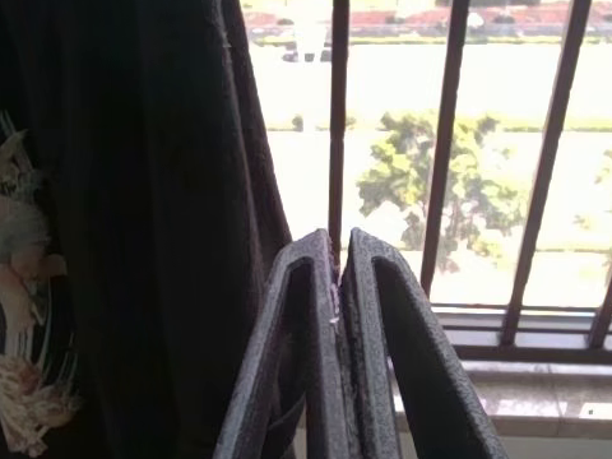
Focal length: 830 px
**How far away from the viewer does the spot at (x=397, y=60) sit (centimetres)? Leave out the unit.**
96.4

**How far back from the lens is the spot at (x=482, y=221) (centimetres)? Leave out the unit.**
110.7

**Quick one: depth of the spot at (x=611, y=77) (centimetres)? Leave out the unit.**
96.9

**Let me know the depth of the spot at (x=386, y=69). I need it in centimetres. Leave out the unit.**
97.2

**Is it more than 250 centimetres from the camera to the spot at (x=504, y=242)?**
no

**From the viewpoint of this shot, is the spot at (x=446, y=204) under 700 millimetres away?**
no

